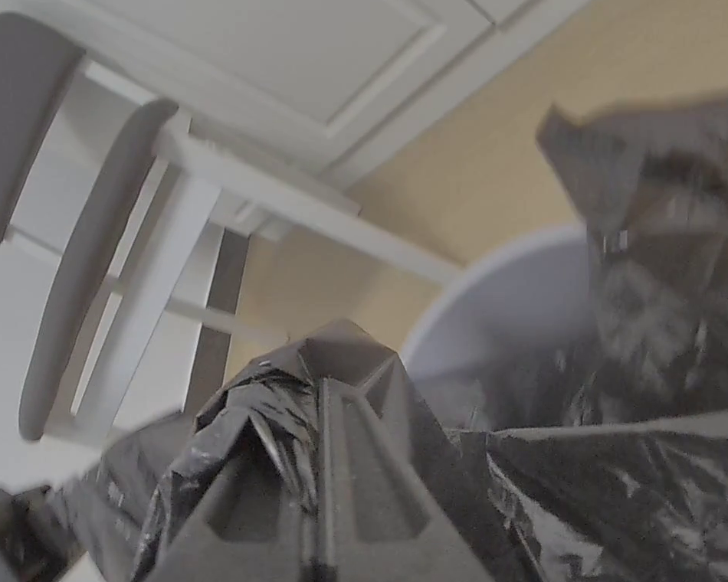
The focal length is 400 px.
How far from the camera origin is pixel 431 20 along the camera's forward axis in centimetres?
47.6

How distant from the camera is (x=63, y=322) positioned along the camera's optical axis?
282 mm

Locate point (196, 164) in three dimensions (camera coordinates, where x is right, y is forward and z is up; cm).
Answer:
(-13.5, 29.0, 9.9)

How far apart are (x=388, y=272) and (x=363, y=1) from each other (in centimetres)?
42.7

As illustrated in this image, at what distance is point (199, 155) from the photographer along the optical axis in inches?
11.34

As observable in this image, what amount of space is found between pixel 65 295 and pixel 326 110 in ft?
1.717

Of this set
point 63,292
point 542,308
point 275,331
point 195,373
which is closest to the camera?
point 542,308

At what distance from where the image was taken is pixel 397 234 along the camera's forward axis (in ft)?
2.237

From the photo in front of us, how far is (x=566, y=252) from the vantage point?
0.194m

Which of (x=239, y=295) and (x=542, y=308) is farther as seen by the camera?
(x=239, y=295)

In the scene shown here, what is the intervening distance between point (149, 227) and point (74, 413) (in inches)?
8.58

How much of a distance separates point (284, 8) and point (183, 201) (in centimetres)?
35.7

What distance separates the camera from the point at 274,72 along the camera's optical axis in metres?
0.557

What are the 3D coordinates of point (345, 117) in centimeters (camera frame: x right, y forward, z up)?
(-2.8, 65.4, 30.4)

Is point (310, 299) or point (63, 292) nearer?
point (63, 292)

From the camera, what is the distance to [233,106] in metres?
0.622

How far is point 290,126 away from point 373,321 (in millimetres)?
378

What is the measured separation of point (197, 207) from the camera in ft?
1.012

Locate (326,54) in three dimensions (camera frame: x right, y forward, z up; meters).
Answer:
(-0.050, 0.530, 0.357)

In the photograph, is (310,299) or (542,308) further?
(310,299)

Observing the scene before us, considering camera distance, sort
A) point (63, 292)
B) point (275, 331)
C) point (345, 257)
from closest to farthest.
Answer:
1. point (63, 292)
2. point (345, 257)
3. point (275, 331)

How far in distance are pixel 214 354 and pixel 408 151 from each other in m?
0.772

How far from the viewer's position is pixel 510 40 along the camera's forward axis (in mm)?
511
